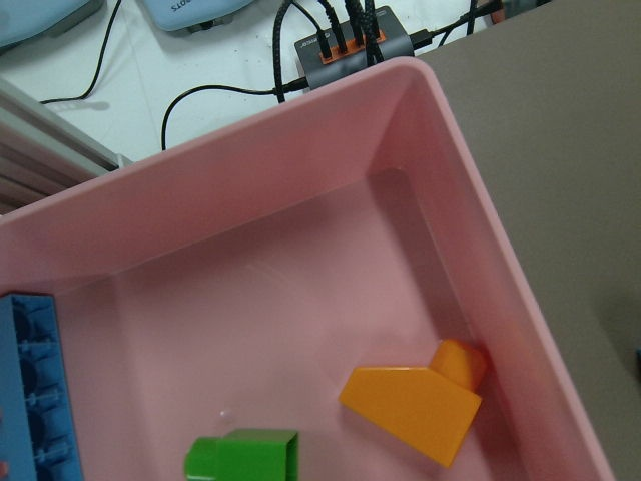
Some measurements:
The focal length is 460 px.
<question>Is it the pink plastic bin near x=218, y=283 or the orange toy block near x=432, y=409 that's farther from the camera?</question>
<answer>The pink plastic bin is further away.</answer>
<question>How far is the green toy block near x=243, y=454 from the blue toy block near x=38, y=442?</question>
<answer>Best guess: 5.0 inches.</answer>
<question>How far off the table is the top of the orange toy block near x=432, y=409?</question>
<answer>It reaches 1.3 inches.</answer>
